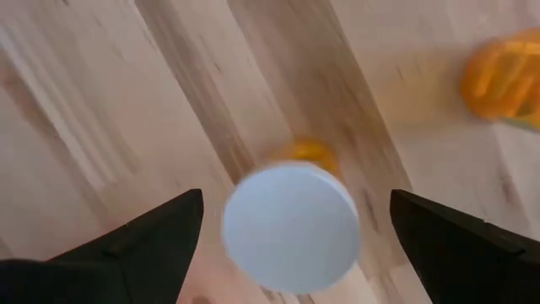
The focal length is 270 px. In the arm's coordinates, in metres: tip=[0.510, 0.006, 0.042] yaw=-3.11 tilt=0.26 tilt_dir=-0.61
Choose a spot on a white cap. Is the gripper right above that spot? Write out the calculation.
White cap: pixel (291, 227)
Spot straight below the gripper: (299, 199)
Error right in the picture ~ 0.001 m
Error up in the picture ~ 0.000 m
Picture right, in the arm's axes = (cos(yaw), sin(yaw)) = (cos(-3.11), sin(-3.11)) = (-1.000, -0.032)
Picture up, in the arm's axes = (-sin(yaw), cos(yaw)) = (0.032, -1.000)
Move = error right * picture right + error up * picture up = 0.001 * (-1.000, -0.032) + 0.000 * (0.032, -1.000) = (-0.001, 0.000) m
New position = tip + move = (0.510, 0.006) + (-0.001, 0.000) = (0.509, 0.006) m
Length of the move = sqrt((-0.001)**2 + 0.000**2) = 0.001 m
Lined up (within 0.02 m)? 0.001 < 0.02, so yes
